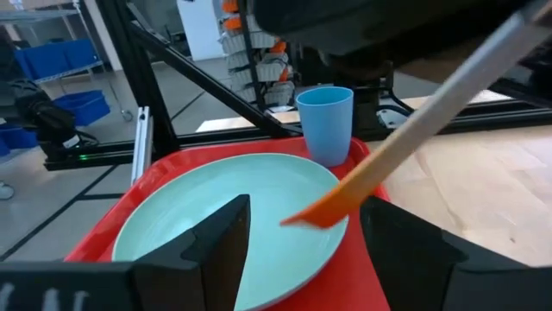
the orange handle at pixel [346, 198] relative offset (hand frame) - 0.7 centimeters right, 2.2 centimeters up and 3.4 centimeters back
